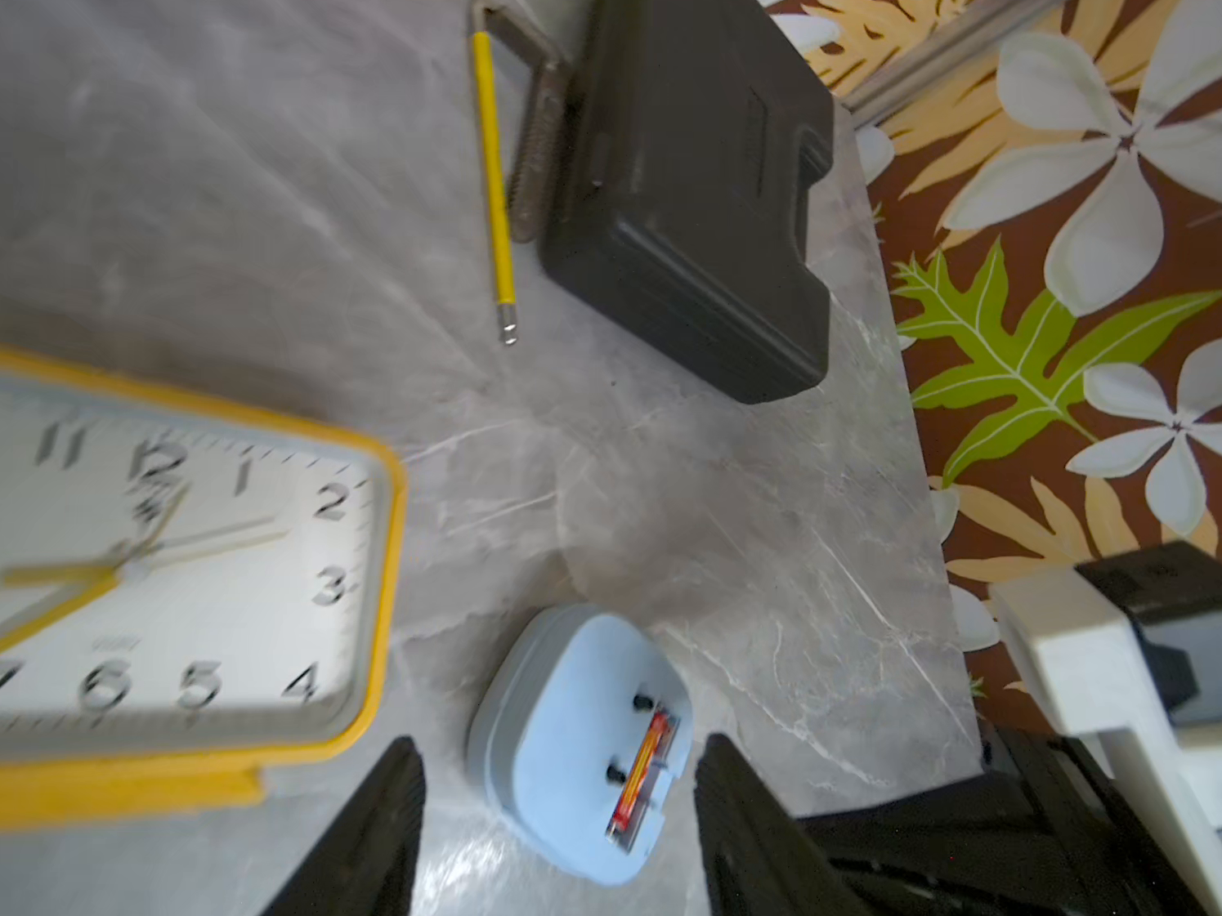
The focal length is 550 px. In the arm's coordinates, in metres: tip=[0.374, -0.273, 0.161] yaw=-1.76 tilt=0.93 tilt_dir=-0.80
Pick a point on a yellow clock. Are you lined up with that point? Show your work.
Yellow clock: pixel (85, 561)
Spot straight below the gripper: (359, 697)
Offset right in the image ~ -0.074 m
Offset up in the image ~ 0.038 m
Image right, in the arm's axes = (cos(yaw), sin(yaw)) = (cos(-1.76), sin(-1.76)) = (-0.188, -0.982)
Image up, in the arm's axes = (-sin(yaw), cos(yaw)) = (0.982, -0.188)
Move = offset right * image right + offset up * image up = -0.074 * (-0.188, -0.982) + 0.038 * (0.982, -0.188) = (0.051, 0.066) m
Goal = tip + move = (0.374, -0.273) + (0.051, 0.066) = (0.425, -0.207) m
Distance to move = sqrt(0.051**2 + 0.066**2) = 0.083 m
Lined up (within 0.02 m)? 0.083 >= 0.02, so no
